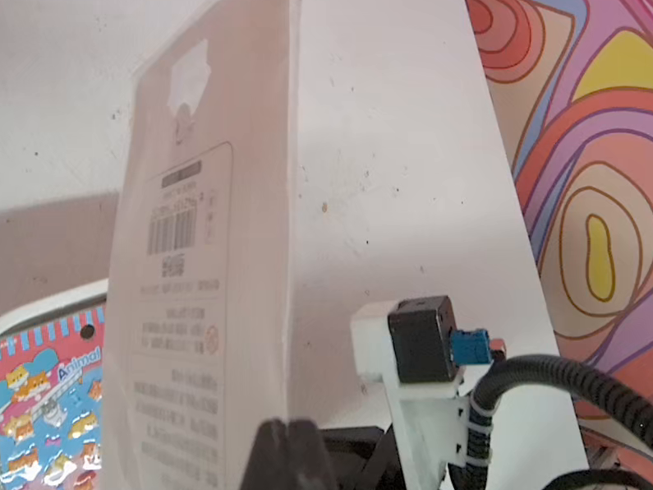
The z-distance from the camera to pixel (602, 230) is 68 centimetres.
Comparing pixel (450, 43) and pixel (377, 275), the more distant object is pixel (450, 43).
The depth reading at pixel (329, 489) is 8 centimetres.
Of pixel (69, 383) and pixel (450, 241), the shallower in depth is pixel (69, 383).
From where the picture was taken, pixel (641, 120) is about 62 centimetres away.
